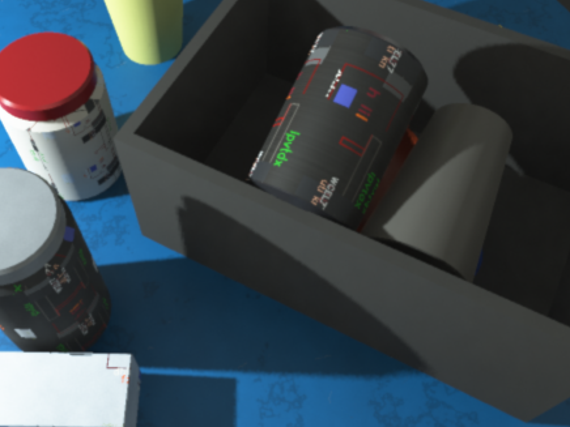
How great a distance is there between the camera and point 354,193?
36.3 centimetres

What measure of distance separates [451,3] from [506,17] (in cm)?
5.2

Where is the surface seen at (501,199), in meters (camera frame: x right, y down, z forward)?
(0.169, -0.011, 0.508)

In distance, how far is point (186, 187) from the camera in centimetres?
38.1

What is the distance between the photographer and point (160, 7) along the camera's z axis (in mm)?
513

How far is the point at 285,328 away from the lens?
17.50 inches

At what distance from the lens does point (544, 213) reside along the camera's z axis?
0.50m

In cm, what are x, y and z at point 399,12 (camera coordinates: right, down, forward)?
(7.9, -14.0, 45.4)

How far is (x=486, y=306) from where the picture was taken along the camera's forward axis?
0.33 m

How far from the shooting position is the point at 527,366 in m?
0.36

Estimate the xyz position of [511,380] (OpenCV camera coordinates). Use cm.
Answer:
(13.5, 10.0, 38.2)

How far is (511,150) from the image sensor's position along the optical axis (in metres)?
0.51

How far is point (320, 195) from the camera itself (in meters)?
0.35
